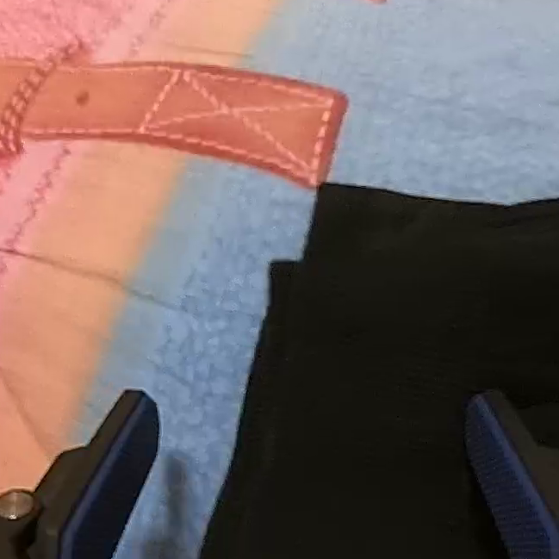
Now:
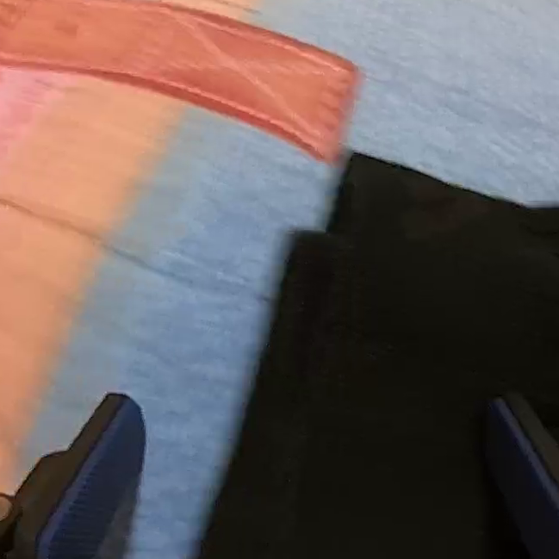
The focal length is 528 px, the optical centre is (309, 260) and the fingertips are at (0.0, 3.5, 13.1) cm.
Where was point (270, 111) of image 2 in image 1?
[263, 150]
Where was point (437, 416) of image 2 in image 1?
[420, 417]
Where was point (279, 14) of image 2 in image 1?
[269, 54]
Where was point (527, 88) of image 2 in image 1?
[515, 87]
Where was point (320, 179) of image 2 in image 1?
[309, 208]
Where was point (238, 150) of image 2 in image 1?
[235, 190]
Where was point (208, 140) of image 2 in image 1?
[208, 185]
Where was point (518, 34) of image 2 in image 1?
[507, 32]
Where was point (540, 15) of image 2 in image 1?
[531, 8]
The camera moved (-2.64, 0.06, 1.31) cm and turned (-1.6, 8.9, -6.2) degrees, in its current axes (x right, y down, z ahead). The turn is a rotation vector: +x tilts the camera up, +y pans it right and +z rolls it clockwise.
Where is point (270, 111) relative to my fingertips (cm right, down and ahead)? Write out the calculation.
In image 1: (263, 150)
Lens distortion: small
With the camera's turn undone = (263, 150) rotated by (1.6, -8.9, 6.2) degrees = (192, 123)
Shift in x = 192 - 270 = -78 px
Pixels from centre = 192 - 309 = -117 px
Depth = (focal length * move right - pixels from centre * move ahead) / shift = (528 * (-2.64) - (-117) * 1.31) / (-78) = (-1393.92 - (-153.27)) / (-78) = -1240.65 / (-78) = 15.9 cm
Right of the camera = (x - centre x) * depth / focal length = (270 - 309) * 15.9 / 528 = -1.2 cm
Down from the camera = (y - centre y) * depth / focal length = (111 - 260) * 15.9 / 528 = -4.5 cm
Offset = (right, down, depth) - fingertips = (-1.2, -4.5, 15.9) - (0.0, 3.5, 13.1) = (-1.2, -8.0, 2.8) cm
If I closed now, would that point be between the fingertips? no
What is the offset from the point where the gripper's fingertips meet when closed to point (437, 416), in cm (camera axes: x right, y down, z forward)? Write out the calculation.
In image 1: (420, 417)
Lens distortion: small
With the camera's turn undone = (420, 417) rotated by (1.6, -8.9, 6.2) degrees = (320, 405)
Shift in x = 320 - 437 = -117 px
Pixels from centre = 320 - 309 = 11 px
Depth = (focal length * move right - pixels from centre * move ahead) / shift = (528 * (-2.64) - 11 * 1.31) / (-117) = (-1393.92 - 14.41) / (-117) = -1408.33 / (-117) = 12.0 cm
Right of the camera: about 3.1 cm
Down from the camera: about 3.7 cm
Offset = (right, down, depth) - fingertips = (3.1, 3.7, 12.0) - (0.0, 3.5, 13.1) = (3.1, 0.2, -1.1) cm
If I closed now, would that point be between the fingertips? maybe
